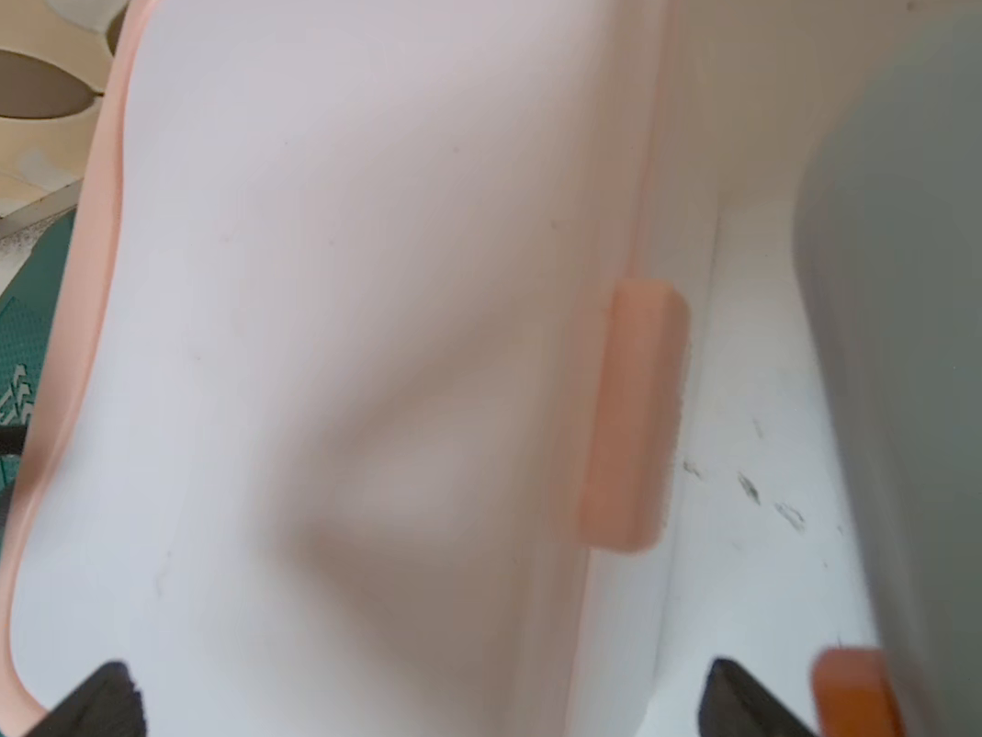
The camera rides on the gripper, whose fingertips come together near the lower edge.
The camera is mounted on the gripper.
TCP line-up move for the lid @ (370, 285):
0.01 meters to the left and 0.04 meters up
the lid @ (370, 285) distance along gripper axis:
0.05 meters
